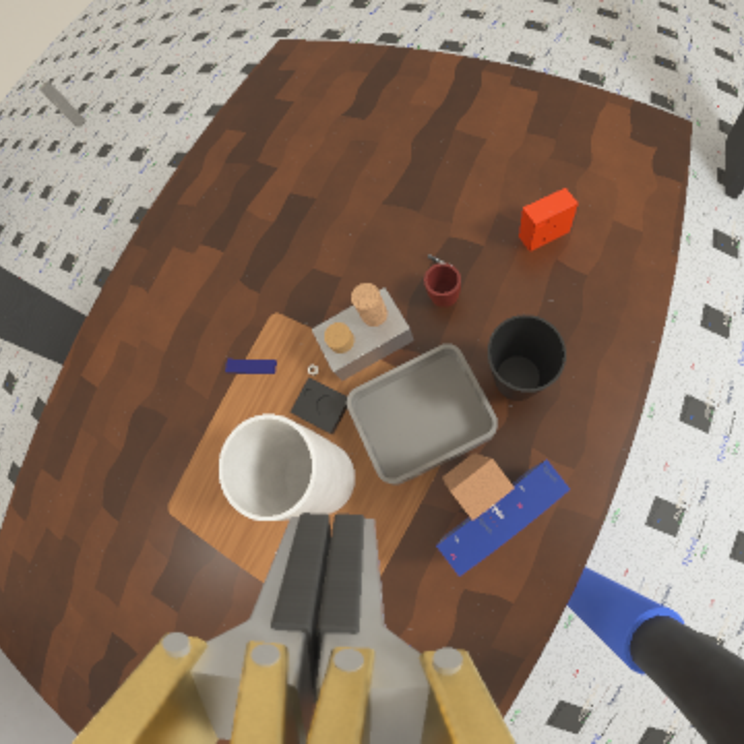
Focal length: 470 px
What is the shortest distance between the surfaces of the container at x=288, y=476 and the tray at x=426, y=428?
2.8 cm.
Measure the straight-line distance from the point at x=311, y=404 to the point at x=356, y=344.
10.1 cm.
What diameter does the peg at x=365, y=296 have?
3.4 cm.
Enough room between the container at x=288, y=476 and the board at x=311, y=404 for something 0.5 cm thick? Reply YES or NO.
YES.
